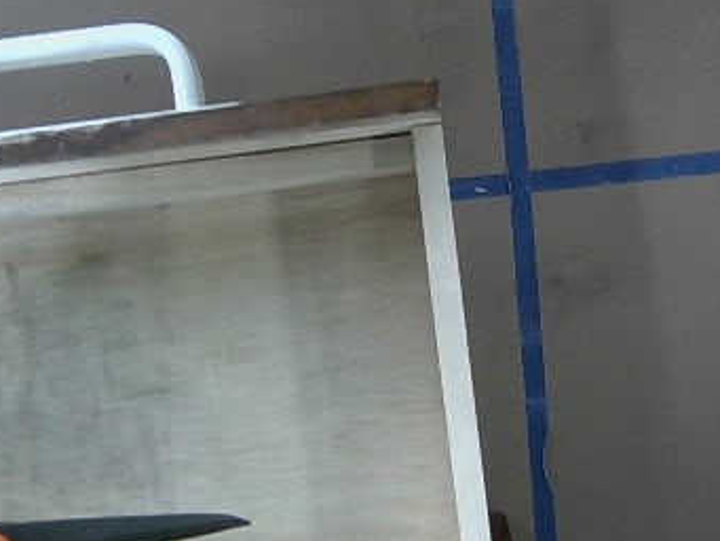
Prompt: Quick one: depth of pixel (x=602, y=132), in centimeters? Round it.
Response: In this image, the depth of pixel (x=602, y=132) is roughly 43 centimeters.

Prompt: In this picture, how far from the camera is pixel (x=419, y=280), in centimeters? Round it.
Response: Pixel (x=419, y=280) appears at a camera distance of 34 centimeters.

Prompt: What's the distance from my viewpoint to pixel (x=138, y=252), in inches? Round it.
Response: Pixel (x=138, y=252) sits 14 inches from the camera.

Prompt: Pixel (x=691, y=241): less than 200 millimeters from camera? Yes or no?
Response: no

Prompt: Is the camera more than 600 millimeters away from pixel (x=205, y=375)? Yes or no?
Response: no

